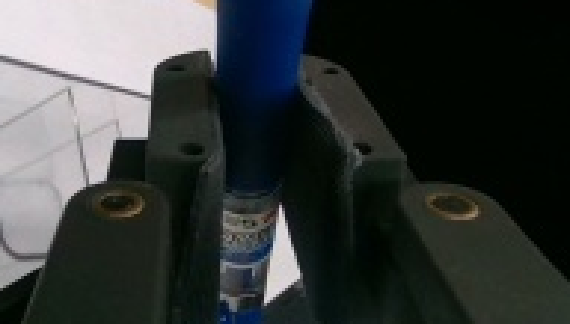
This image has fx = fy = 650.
- the surface at <325, 37> depth estimate: 121.1 cm
- measured depth of the surface at <363, 283>: 8.8 cm
- the surface at <470, 269> vs the pen at <259, 105> farther: the pen at <259, 105>
